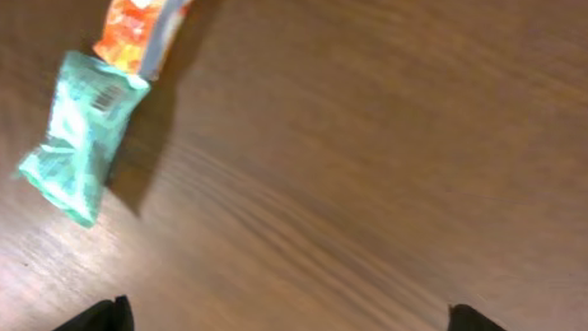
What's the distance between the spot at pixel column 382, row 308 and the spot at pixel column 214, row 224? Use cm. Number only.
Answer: 13
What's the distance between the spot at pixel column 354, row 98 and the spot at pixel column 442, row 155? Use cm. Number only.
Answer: 7
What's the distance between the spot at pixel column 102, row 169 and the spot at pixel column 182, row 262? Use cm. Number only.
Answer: 10
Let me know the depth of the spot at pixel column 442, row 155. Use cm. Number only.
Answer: 26
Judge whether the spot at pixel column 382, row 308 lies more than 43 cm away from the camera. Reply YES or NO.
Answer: NO
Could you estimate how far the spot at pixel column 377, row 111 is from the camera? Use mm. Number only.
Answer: 274
